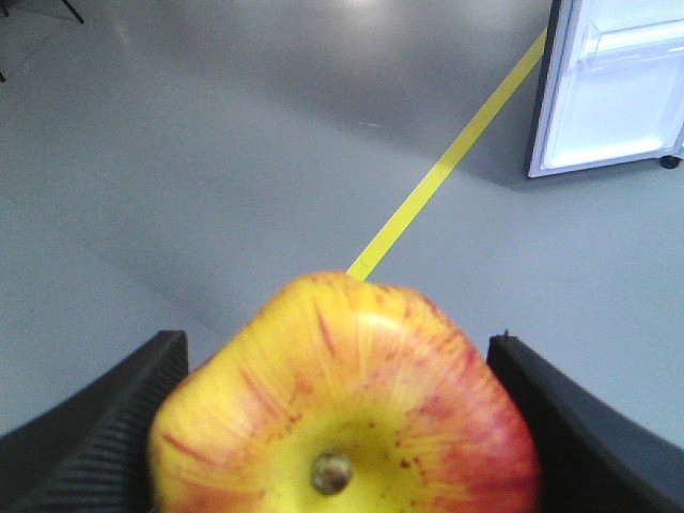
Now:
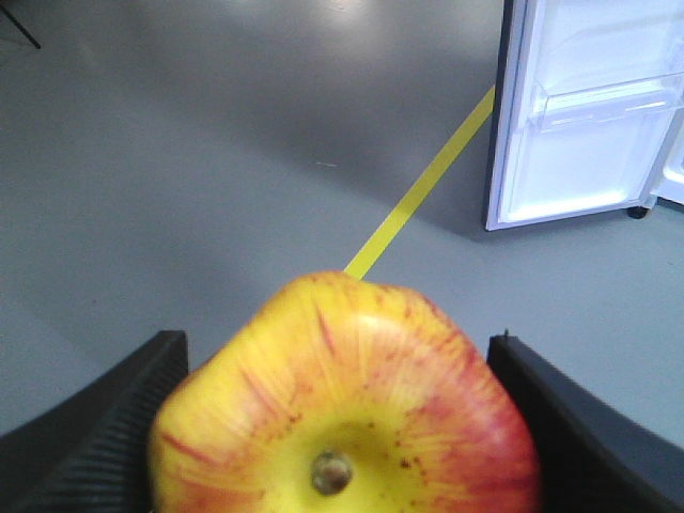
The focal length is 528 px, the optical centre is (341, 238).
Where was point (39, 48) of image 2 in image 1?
[82, 23]
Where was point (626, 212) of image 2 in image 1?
[659, 161]
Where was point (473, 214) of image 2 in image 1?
[516, 163]
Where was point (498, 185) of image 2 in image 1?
[544, 129]
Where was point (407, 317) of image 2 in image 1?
moved
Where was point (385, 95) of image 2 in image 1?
[422, 61]
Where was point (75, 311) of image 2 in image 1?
[140, 255]
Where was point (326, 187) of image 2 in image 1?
[370, 144]
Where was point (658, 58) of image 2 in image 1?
out of view
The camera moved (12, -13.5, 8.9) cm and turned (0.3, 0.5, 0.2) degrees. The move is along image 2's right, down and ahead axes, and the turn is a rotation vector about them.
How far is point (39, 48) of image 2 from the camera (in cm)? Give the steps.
Match in image 1: (82, 23)
Lens distortion: small
Corrected for the turn = (82, 23) rotated by (-0.3, -0.5, -0.2) degrees = (76, 26)
Shift in x = 76 - 39 = 37 px
Pixels from centre = 76 - 341 = -265 px
Depth = (focal length * move right - pixels from centre * move ahead) / shift = (528 * 12 - (-265) * 8.9) / 37 = (6336 - (-2358.5)) / 37 = 8694.5 / 37 = 235.0 cm
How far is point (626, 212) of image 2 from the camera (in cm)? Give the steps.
Match in image 1: (659, 161)
Lens distortion: small
Corrected for the turn = (659, 161) rotated by (-0.3, -0.5, -0.2) degrees = (652, 163)
Shift in y = 163 - 212 = -49 px
Pixels from centre = 163 - 238 = -75 px
Depth = (focal length * move down - pixels from centre * move ahead) / shift = (528 * (-13.5) - (-75) * 8.9) / (-49) = (-7128 - (-667.5)) / (-49) = -6460.5 / (-49) = 131.8 cm
